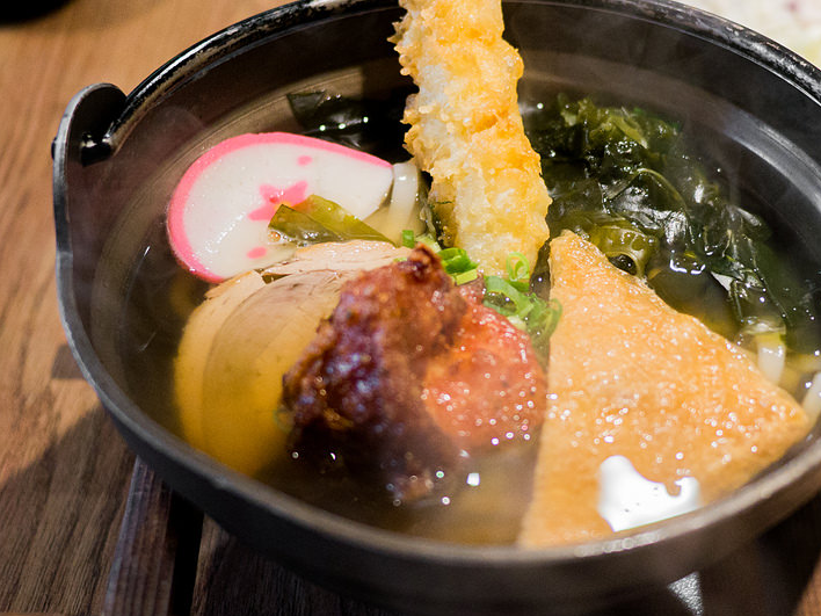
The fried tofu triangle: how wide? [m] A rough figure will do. 0.06 m.
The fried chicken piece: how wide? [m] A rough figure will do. 0.05 m.
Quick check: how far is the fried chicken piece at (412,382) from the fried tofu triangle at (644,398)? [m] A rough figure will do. 0.05 m.
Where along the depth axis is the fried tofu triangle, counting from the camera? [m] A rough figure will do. 0.37 m.
